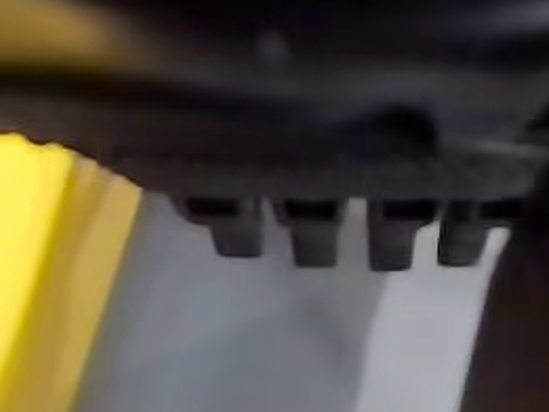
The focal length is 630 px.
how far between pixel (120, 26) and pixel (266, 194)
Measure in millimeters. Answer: 34 millimeters
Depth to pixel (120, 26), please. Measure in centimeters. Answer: 5.2 centimeters
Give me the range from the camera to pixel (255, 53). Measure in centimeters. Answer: 5.2 centimeters
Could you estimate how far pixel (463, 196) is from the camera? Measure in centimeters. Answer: 7.2 centimeters
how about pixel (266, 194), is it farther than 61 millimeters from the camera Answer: Yep
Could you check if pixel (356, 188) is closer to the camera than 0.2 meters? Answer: Yep
